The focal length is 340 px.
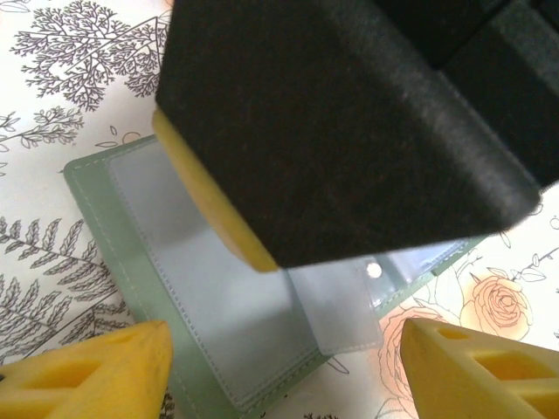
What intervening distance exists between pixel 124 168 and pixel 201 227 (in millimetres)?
38

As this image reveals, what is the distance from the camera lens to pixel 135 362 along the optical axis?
73 mm

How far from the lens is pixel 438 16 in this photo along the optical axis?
0.04 meters

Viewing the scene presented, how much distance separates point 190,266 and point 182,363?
30 millimetres

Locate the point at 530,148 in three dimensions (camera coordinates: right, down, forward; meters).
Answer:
(0.029, -0.007, 0.039)

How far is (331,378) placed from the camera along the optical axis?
0.382ft

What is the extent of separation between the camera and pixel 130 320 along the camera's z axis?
0.11 m

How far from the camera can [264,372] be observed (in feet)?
0.35

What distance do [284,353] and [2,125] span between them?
0.13 metres

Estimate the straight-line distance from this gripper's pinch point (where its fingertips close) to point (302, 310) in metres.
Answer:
0.02

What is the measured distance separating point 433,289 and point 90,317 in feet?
0.41

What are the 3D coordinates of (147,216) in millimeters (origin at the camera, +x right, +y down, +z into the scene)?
(-49, 2, 123)

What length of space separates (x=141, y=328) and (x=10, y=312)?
0.06 meters

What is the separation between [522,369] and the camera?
66 millimetres

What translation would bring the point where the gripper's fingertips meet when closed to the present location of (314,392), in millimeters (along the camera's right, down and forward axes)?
(9, 27, 20)

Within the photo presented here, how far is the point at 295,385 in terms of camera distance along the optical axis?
0.359 ft

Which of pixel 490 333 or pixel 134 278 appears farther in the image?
pixel 490 333

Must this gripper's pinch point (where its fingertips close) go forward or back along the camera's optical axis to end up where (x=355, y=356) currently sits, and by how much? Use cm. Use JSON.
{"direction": "forward", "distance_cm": 2.7}

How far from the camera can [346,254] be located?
0.05 metres

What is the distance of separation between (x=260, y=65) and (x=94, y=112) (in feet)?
0.39

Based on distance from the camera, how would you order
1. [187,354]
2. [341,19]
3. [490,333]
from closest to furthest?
[341,19]
[187,354]
[490,333]

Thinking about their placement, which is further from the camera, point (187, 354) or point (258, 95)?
point (187, 354)

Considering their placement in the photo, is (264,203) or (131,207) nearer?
(264,203)

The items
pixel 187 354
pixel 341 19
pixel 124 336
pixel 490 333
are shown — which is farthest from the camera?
pixel 490 333

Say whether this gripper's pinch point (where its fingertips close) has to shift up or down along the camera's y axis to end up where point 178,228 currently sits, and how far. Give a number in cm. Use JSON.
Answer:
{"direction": "up", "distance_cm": 2.8}

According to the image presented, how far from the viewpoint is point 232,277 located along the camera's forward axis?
0.386 feet

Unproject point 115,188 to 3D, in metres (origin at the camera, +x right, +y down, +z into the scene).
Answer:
(-0.061, -0.008, 0.125)
